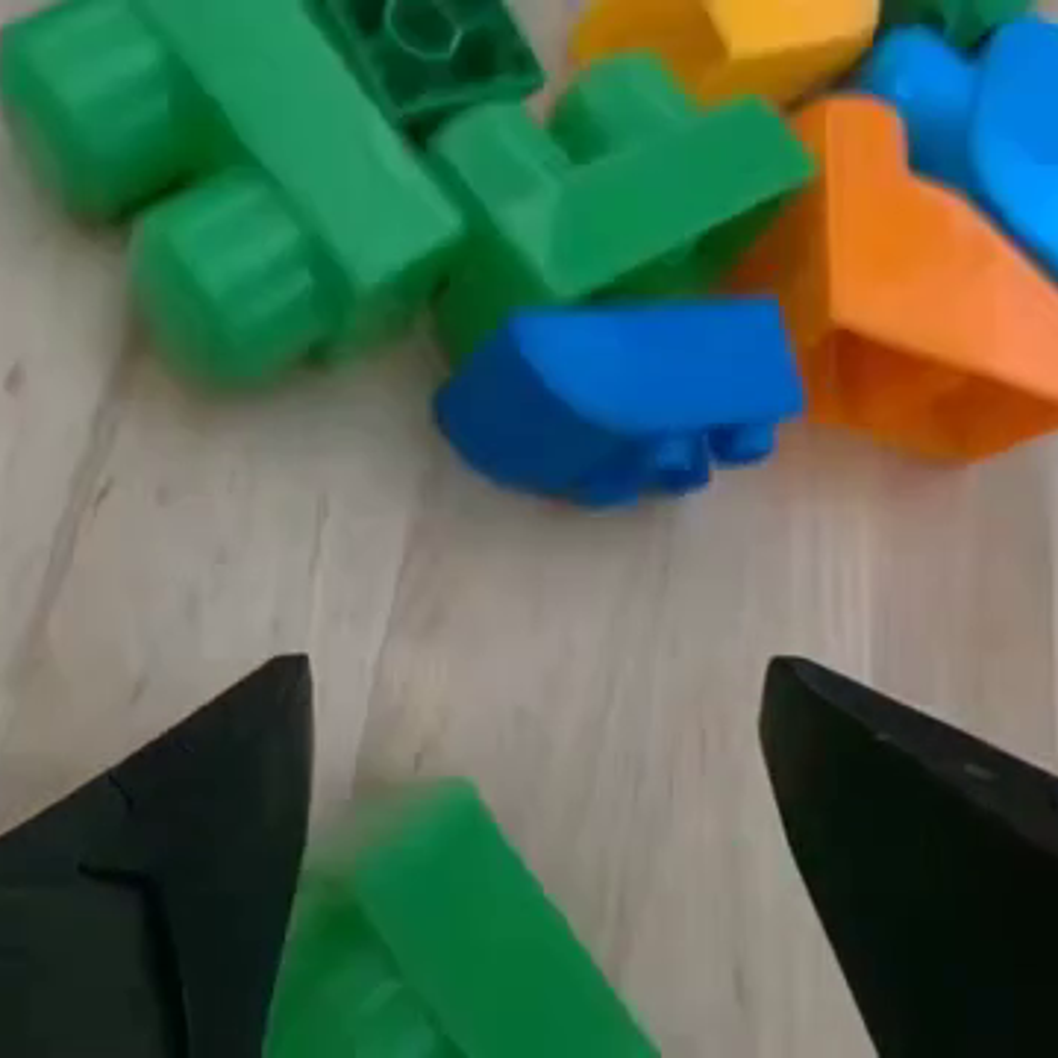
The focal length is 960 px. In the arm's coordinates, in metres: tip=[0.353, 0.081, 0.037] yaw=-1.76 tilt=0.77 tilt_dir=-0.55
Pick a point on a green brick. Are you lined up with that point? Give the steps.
Green brick: at (451, 927)
Going straight down, the gripper lands at: (439, 742)
Error right in the image ≈ -0.005 m
Error up in the image ≈ -0.025 m
Image right, in the arm's axes = (cos(yaw), sin(yaw)) = (cos(-1.76), sin(-1.76)) = (-0.188, -0.982)
Image up, in the arm's axes = (-sin(yaw), cos(yaw)) = (0.982, -0.188)
Move = error right * image right + error up * image up = -0.005 * (-0.188, -0.982) + (-0.025) * (0.982, -0.188) = (-0.024, 0.010) m
Target = tip + move = (0.353, 0.081) + (-0.024, 0.010) = (0.329, 0.091) m
Distance to move = sqrt((-0.024)^2 + 0.010^2) = 0.026 m
Lined up (within 0.02 m)? 0.026 >= 0.02, so no
